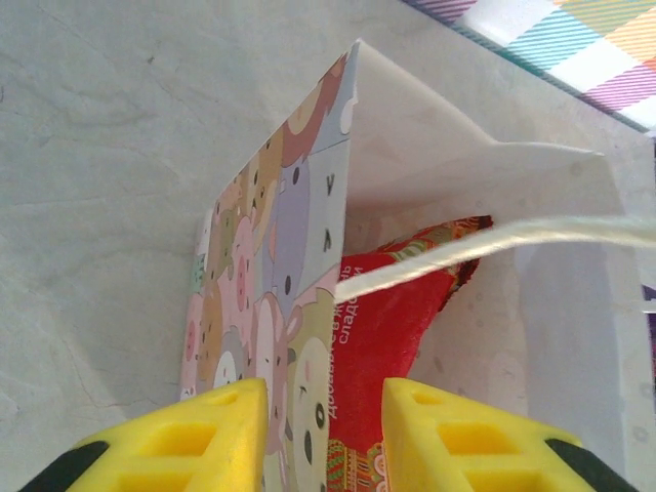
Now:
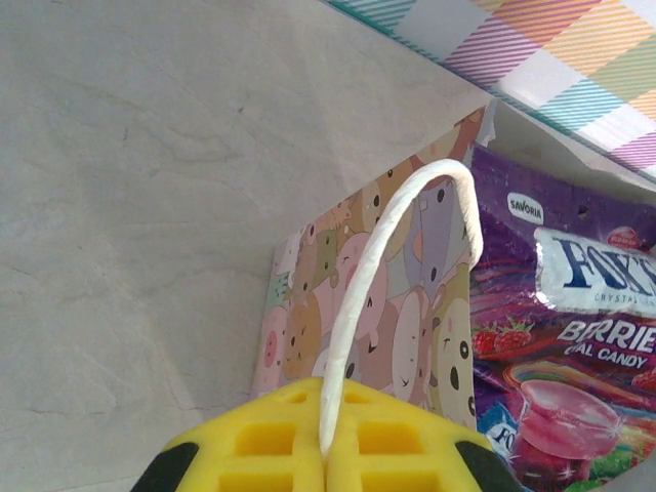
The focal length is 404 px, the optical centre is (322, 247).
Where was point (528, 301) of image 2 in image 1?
moved
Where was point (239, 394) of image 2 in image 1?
[164, 385]
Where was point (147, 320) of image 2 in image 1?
[48, 314]
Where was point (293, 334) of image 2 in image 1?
[204, 329]
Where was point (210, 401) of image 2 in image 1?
[131, 395]
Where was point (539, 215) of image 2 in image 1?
moved
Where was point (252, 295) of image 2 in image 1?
[175, 277]
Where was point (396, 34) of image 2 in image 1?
out of view
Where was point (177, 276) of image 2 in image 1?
[83, 261]
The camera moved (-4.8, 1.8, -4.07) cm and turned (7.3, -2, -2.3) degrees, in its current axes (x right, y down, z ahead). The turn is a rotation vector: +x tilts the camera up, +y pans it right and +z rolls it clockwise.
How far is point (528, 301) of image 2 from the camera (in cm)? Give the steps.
Match in image 1: it moved, so can't triangulate
Depth by eye ≈ 14.0 cm
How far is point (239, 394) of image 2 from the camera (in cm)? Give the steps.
Match in image 1: (164, 385)
Lens distortion: small
Without the rotation = (164, 385) rotated by (-7.3, 2, 2.3) degrees = (166, 436)
Shift in x = 166 - 239 = -73 px
Pixels from centre = 166 - 322 = -156 px
Depth = (focal length × move right - pixels from centre × move ahead) / shift = (404 × (-4.8) - (-156) × (-4.07)) / (-73) = (-1939.2 - 634.92) / (-73) = -2574.12 / (-73) = 35.3 cm
